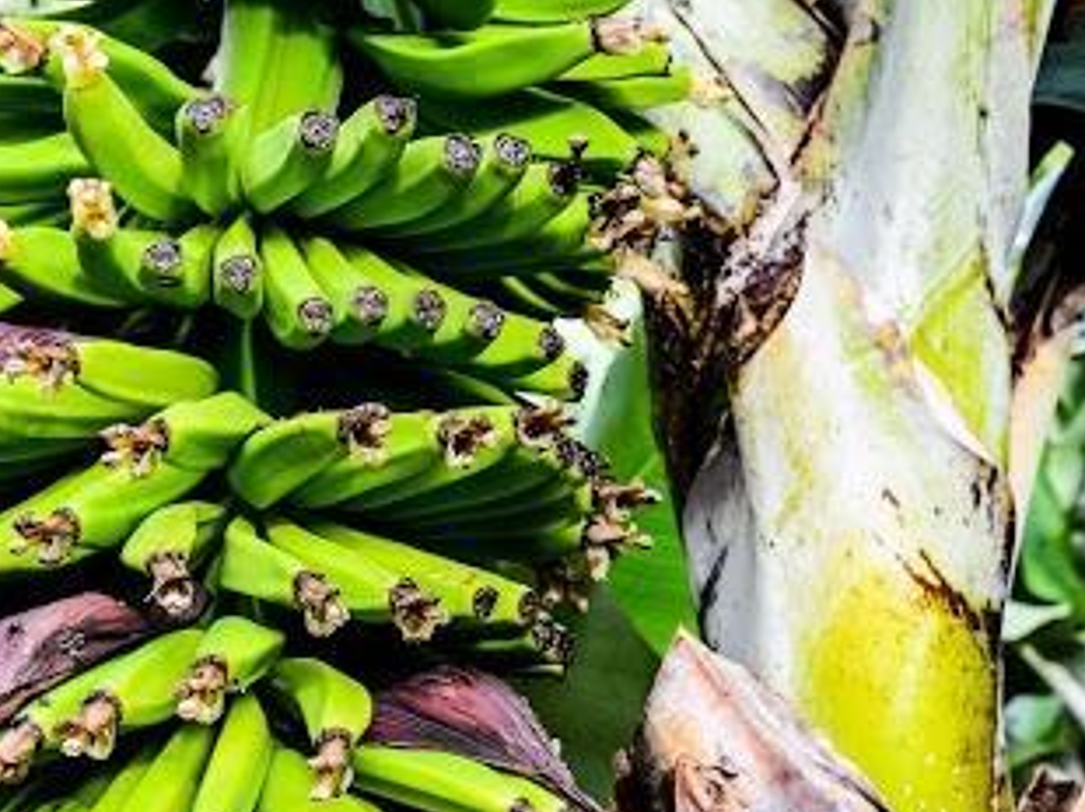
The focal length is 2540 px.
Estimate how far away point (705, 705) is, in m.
1.013
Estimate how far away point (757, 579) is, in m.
1.070
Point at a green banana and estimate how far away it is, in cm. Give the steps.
Position in the image: (477, 57)
Edge pixels: (372, 64), (593, 50)
Size in pixels = √((593 - 372)² + (64 - 50)²) = 221 px
Actual size ≈ 8.7 cm
Depth = focal length · actual size / size in pixels = 2540 · 8.7 / 221 = 100.0 cm
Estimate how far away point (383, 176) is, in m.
0.956
